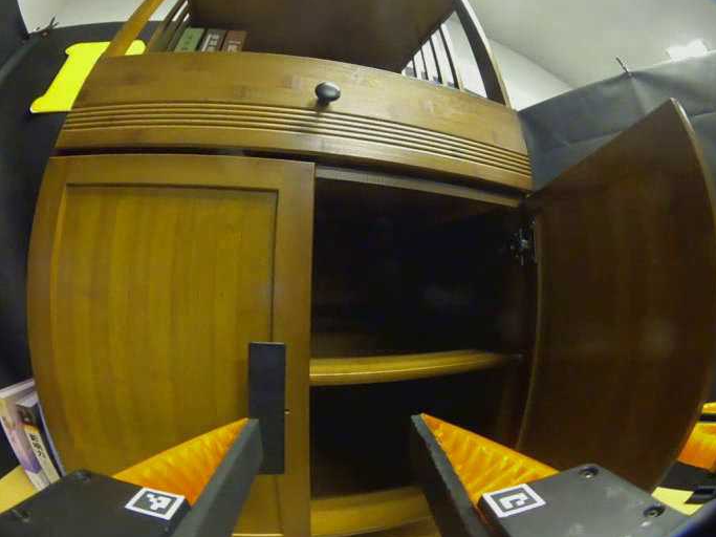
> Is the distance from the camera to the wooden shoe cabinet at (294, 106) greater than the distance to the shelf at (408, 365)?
No
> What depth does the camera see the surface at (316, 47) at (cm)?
68.1 centimeters
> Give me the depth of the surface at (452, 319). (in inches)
21.7 inches
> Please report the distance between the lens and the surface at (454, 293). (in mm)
553 millimeters
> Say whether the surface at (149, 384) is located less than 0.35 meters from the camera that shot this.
Yes
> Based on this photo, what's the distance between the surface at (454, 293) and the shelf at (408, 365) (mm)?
218 millimeters
